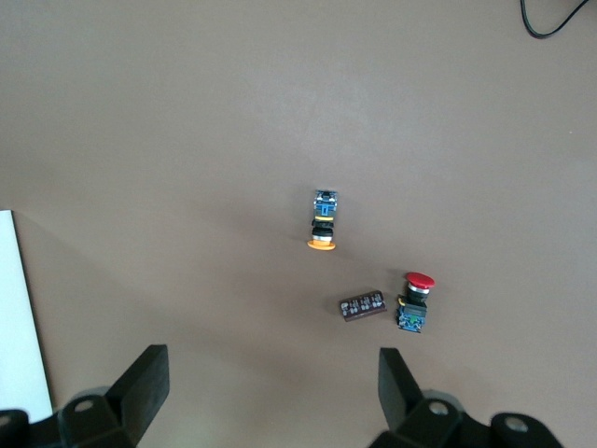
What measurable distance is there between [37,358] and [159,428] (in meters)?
0.224

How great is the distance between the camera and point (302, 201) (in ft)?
1.682

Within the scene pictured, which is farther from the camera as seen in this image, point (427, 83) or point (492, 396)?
point (492, 396)

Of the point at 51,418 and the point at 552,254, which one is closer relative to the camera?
the point at 51,418

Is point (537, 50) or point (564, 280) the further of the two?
point (564, 280)

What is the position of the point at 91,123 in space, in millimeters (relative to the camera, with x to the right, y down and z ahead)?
(-301, -147, 515)

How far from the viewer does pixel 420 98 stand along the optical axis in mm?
479

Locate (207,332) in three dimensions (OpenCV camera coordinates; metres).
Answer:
(-0.144, 0.166, 0.557)

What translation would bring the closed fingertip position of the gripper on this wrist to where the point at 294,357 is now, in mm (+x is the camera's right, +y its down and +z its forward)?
(1, 142, 390)

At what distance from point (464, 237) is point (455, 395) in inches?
9.66

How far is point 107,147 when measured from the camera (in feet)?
1.705

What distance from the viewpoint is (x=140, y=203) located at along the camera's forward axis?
1.740 feet

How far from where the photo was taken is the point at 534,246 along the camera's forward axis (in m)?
0.501

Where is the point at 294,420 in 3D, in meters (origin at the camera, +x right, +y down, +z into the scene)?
(-0.010, 0.311, 0.573)

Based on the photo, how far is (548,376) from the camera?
20.87 inches

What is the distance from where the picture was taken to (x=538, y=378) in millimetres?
532

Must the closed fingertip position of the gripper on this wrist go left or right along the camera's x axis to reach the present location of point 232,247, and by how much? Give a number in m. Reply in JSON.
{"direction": "left", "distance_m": 0.089}

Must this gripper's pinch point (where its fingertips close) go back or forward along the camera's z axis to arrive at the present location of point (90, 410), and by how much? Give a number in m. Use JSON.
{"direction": "back", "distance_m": 0.060}

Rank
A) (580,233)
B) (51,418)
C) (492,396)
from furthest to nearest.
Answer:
1. (492,396)
2. (580,233)
3. (51,418)

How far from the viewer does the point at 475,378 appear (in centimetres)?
53.9

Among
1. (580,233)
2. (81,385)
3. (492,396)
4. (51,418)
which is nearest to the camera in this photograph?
(51,418)

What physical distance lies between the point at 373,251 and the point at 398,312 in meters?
0.093

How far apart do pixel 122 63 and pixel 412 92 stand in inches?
15.78

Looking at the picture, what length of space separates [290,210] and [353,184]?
0.095 meters

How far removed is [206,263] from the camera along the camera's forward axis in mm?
538

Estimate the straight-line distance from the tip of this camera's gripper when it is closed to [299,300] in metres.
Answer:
0.377

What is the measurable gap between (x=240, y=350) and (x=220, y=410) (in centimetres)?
11.2
